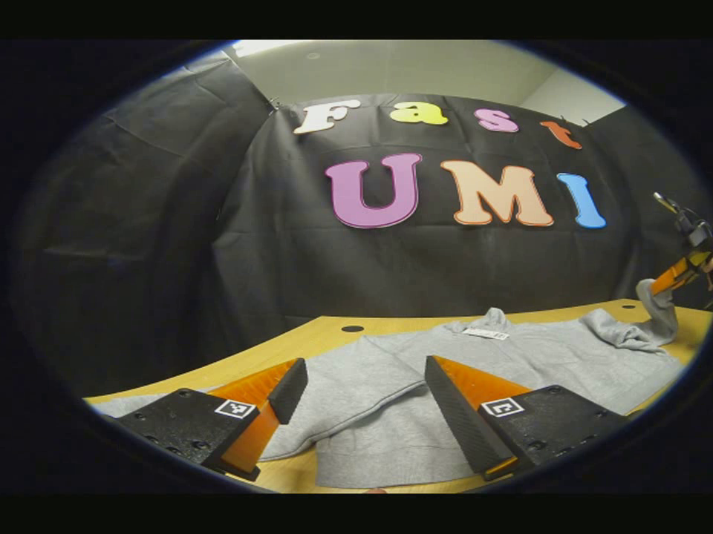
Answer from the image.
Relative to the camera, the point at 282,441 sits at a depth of 120 mm.
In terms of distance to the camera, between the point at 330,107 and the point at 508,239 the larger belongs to the point at 330,107.
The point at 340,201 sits 661 mm from the camera.
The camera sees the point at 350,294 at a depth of 658 mm.
